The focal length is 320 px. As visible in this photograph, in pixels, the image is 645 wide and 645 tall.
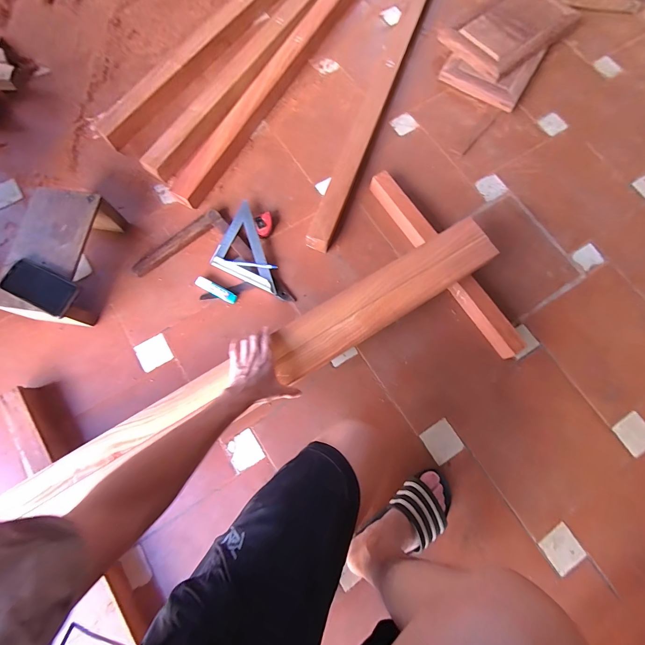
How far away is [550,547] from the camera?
665 millimetres

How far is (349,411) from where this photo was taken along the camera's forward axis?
2.430ft

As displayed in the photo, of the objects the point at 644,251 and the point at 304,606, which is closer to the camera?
the point at 304,606

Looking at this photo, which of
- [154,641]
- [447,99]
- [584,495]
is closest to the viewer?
[154,641]

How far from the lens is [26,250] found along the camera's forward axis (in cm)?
68.3

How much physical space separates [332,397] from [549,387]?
516 mm

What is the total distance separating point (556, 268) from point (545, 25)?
0.776 metres

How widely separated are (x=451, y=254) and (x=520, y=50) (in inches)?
29.74

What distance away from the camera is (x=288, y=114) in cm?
94.6

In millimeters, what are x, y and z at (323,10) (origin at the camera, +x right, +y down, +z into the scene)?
(2, -969, 999)

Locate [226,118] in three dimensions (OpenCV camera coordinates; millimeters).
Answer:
(-261, -557, 877)

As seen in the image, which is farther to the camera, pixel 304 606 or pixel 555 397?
pixel 555 397

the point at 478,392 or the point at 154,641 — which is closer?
the point at 154,641

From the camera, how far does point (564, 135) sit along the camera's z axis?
3.065 ft

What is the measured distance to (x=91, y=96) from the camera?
0.951 metres

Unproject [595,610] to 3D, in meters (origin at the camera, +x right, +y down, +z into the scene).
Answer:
(0.524, 0.553, 0.616)

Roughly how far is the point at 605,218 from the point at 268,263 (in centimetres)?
92.1

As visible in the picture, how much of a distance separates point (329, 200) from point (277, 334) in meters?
0.376

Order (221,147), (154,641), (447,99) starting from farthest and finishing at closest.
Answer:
(447,99)
(221,147)
(154,641)

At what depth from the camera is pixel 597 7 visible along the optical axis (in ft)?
3.530

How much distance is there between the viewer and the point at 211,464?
0.677m

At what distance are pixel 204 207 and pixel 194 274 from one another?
205 mm

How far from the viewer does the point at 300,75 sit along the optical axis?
3.218 feet
